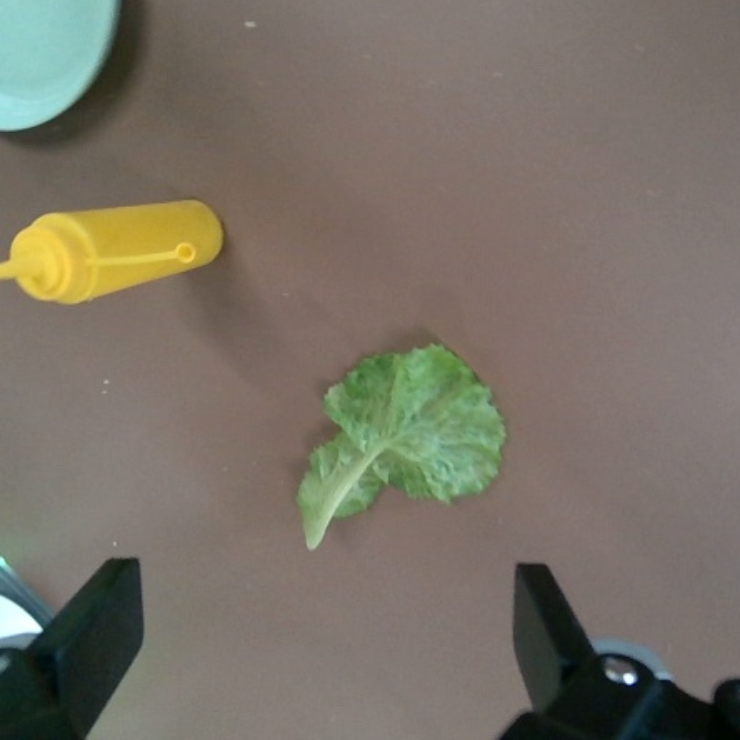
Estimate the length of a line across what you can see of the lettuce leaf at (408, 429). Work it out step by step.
Physical size ≈ 14.0 cm
Opposite edges: (309, 464), (493, 401)
Apparent size = sqrt((493 - 309)^2 + (464 - 401)^2) = 194 px
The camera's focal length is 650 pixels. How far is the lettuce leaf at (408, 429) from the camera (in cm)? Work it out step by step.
Depth = focal length * physical size / apparent size = 650 * 14.0 / 194 = 46.9 cm
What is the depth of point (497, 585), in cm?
46.4
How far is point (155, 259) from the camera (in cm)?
36.4
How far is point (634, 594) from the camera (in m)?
0.436
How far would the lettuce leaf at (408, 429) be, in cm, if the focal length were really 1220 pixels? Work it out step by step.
Depth = focal length * physical size / apparent size = 1220 * 14.0 / 194 = 88.0 cm
